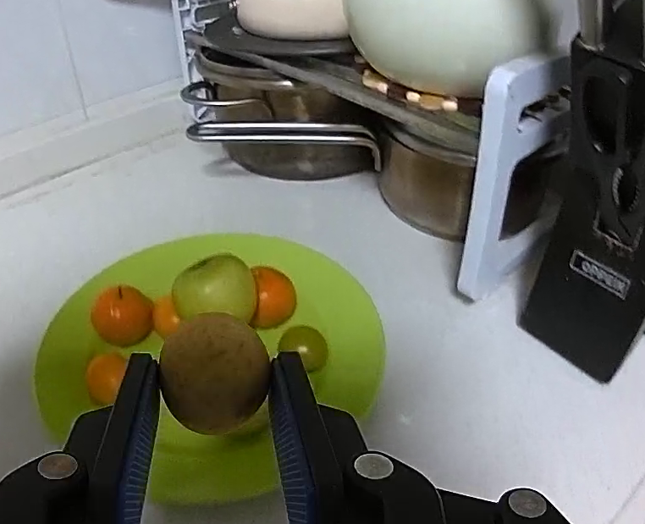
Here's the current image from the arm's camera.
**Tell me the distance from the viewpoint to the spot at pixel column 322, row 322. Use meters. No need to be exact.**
0.34 meters

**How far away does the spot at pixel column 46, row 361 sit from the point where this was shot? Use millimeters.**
297 millimeters

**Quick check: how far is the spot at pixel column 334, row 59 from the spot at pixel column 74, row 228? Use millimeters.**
280 millimeters

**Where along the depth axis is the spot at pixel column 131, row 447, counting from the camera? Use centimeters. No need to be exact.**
8 centimeters

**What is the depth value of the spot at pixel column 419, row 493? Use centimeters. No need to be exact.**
8 centimeters

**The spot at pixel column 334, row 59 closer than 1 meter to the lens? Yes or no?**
yes

